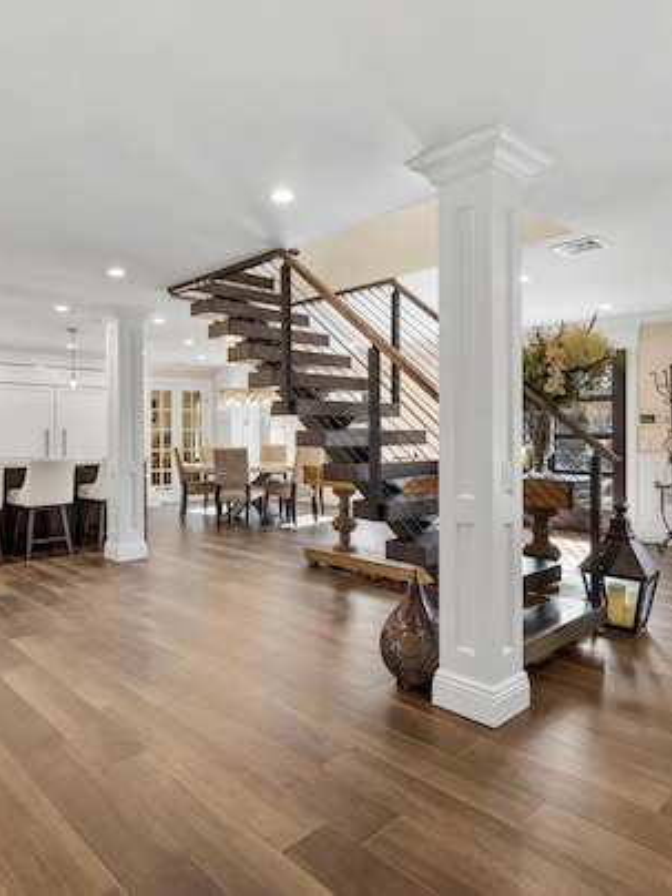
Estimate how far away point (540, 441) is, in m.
3.689
